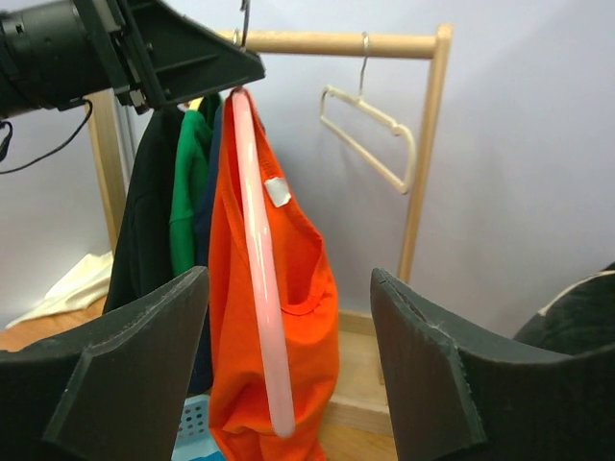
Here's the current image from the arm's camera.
Q: What depth would a depth sensor at the camera report for point x=104, y=147?
A: Approx. 61.9 centimeters.
Q: Compute the depth of point x=352, y=70 in camera coordinates.
A: Approx. 68.7 centimeters.
Q: Along the viewing direction, how far away is point x=136, y=216?
A: Approx. 40.3 centimeters.
Q: What is the distance between the camera and point x=256, y=171?
A: Approx. 21.1 centimeters.
Q: In this photo, does point x=67, y=436 lie less than 11 centimeters from the point the shot was taken from?
A: Yes.
Q: How far away from the viewer does point x=57, y=230 sit?
A: Approx. 88.6 centimeters.
Q: Please report the distance between the lens and point x=268, y=424.
A: Approx. 37.3 centimeters.
Q: what's the real distance point x=57, y=230 to point x=268, y=424
A: Approx. 78.1 centimeters.
